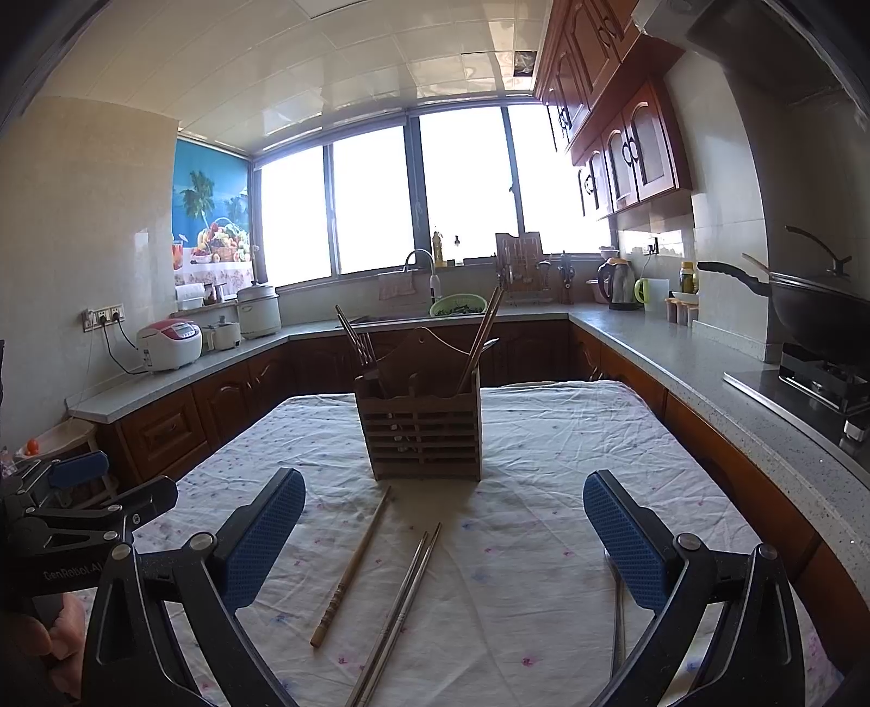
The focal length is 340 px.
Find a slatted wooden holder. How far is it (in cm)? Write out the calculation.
Position in the image: (427, 435)
Edges: (362, 431), (480, 425)
Size in pixels = sqrt((480 - 362)^2 + (431 - 425)^2) = 118 px
Real size: about 14.6 cm
Distance = focal length * real size / size in pixels = 340 * 14.6 / 118 = 42.1 cm
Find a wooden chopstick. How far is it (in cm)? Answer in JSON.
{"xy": [352, 568], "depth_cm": 26.9}
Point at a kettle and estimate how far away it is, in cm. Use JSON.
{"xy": [617, 278], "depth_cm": 138.6}
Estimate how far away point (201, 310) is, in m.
1.566
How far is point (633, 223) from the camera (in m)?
1.602
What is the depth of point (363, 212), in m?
2.158
